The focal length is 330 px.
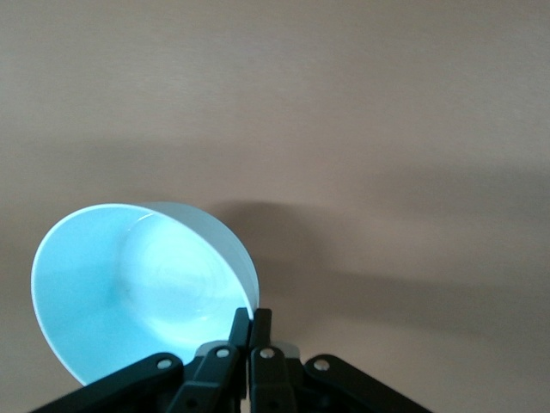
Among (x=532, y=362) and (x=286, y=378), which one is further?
(x=532, y=362)

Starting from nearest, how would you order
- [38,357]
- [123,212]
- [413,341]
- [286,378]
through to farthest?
[286,378] < [123,212] < [413,341] < [38,357]

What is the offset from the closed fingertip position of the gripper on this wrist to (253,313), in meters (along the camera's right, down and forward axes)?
(0.000, -0.013, -0.015)

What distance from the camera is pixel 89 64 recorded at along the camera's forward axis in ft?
0.79

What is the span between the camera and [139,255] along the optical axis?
19.2cm

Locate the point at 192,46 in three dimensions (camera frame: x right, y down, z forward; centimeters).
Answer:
(-5.6, -10.8, 22.1)

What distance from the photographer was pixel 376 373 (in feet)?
0.81

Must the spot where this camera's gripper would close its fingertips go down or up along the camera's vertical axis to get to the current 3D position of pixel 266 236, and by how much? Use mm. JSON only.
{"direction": "up", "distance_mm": 39}

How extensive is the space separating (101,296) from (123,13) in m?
0.19

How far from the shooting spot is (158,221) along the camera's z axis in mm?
186

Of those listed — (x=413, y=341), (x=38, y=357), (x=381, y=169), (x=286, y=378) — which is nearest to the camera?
(x=286, y=378)

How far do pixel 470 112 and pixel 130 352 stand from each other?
240mm

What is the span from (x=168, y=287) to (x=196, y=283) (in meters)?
0.02

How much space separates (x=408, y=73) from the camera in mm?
199

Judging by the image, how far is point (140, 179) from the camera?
25.2cm

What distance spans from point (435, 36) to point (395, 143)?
0.06 meters

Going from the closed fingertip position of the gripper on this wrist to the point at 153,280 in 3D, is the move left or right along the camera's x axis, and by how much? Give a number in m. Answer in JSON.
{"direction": "left", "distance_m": 0.062}

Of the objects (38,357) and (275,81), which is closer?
(275,81)

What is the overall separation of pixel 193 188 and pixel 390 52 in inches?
6.25

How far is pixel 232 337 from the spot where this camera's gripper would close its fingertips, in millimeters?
35

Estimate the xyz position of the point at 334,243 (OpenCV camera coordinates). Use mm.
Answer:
(40, 25, 232)

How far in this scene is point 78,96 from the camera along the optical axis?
0.810 feet

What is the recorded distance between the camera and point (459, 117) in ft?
0.65

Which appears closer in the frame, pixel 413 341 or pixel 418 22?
pixel 418 22

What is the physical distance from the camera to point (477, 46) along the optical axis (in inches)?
7.41

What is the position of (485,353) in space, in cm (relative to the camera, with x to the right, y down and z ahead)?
(14.4, 10.0, 22.7)

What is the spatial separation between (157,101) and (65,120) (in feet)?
0.26
